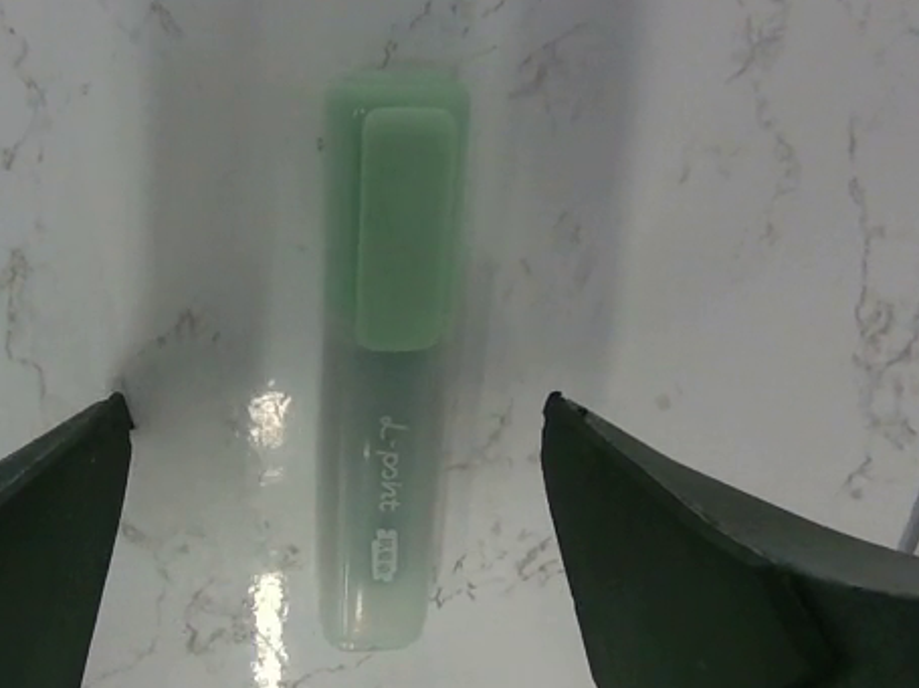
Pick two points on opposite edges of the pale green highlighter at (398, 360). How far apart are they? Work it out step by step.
Physical size ≈ 2.4 cm
Edges: (323, 359), (447, 361)
Size in pixels = √((447 - 323)² + (361 - 359)²) = 124 px
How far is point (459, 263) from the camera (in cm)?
14.9
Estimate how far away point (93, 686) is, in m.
0.178
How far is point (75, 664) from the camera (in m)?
0.120
